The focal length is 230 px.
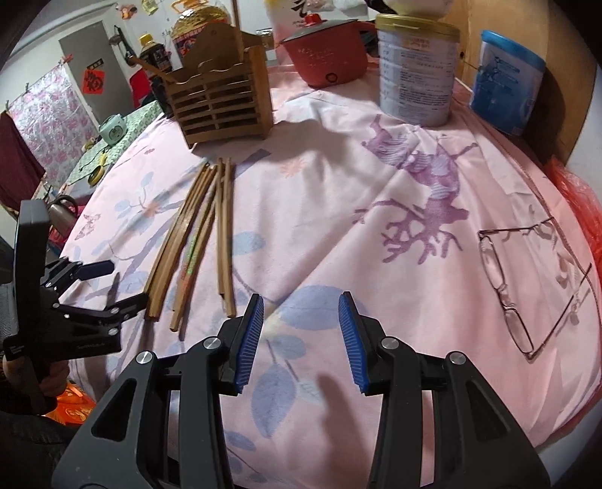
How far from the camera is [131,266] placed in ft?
0.727

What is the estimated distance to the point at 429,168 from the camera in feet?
0.758

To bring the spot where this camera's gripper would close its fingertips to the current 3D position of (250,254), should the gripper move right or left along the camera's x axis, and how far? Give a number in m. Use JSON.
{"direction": "left", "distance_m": 0.047}

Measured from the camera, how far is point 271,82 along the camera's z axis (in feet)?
1.517

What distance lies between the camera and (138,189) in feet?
1.023

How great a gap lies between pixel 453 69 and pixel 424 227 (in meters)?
0.259

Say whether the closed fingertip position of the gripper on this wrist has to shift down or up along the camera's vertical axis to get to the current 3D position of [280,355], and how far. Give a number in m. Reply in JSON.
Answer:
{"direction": "down", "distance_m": 0.045}

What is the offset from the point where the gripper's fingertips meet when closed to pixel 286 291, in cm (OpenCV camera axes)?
(-1.3, 0.3, 5.1)

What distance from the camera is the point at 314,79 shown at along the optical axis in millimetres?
384

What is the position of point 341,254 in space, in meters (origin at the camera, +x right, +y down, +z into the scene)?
(0.033, 0.011, 0.191)

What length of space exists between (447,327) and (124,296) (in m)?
0.313

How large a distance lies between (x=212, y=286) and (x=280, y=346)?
3.28 inches

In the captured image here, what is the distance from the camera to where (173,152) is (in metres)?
0.357

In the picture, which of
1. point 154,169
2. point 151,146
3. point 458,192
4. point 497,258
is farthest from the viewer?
point 151,146

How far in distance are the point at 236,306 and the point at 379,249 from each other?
5.03 inches

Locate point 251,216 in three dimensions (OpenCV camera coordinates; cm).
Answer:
(-5.0, -2.4, 23.0)

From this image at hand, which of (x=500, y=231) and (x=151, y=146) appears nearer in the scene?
(x=500, y=231)

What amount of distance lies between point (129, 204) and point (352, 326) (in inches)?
14.61

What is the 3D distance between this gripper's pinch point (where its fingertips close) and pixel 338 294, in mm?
50

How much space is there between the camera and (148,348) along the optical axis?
16.3 centimetres

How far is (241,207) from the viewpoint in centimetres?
24.2

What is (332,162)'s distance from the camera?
25.9 cm

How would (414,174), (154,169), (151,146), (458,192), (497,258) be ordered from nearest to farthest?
(497,258)
(458,192)
(414,174)
(154,169)
(151,146)

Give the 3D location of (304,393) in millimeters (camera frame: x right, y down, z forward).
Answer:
(2, 103, 132)

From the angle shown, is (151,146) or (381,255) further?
(151,146)

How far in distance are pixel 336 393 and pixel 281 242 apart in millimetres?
134

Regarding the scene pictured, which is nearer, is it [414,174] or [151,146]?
[414,174]
